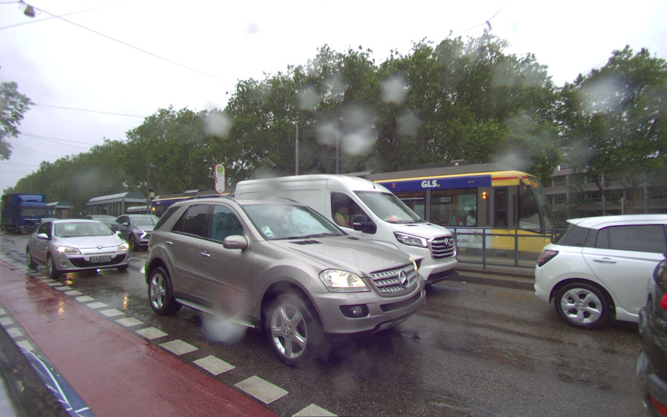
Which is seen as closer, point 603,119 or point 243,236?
point 243,236

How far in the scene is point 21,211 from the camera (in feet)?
106

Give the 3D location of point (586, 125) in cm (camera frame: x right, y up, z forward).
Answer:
(3000, 921, 4024)

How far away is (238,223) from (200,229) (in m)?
0.81

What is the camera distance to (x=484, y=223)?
11.2 metres

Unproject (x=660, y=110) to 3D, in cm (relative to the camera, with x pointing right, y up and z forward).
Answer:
(3493, 990, 3648)

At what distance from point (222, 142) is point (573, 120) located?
43.1 metres

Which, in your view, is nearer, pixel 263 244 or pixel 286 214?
pixel 263 244

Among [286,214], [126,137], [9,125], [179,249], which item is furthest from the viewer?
[126,137]

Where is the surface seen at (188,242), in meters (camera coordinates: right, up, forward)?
(-1.90, -0.46, 4.70)

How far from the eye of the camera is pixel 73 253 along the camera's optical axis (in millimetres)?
8682

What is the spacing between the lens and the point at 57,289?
7.34m

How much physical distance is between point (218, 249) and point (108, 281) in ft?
19.6

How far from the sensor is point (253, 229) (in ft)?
13.1

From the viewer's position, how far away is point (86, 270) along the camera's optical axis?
8.61 metres

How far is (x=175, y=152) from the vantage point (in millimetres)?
51525

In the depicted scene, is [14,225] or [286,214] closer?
[286,214]

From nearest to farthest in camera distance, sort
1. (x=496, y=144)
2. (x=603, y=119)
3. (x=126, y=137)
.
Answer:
1. (x=496, y=144)
2. (x=603, y=119)
3. (x=126, y=137)

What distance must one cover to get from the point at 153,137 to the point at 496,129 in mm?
50555

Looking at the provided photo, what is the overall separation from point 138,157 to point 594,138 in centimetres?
6701

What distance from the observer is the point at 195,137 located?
2082 inches

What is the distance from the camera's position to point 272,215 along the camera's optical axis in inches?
215

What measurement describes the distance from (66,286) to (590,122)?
165 feet
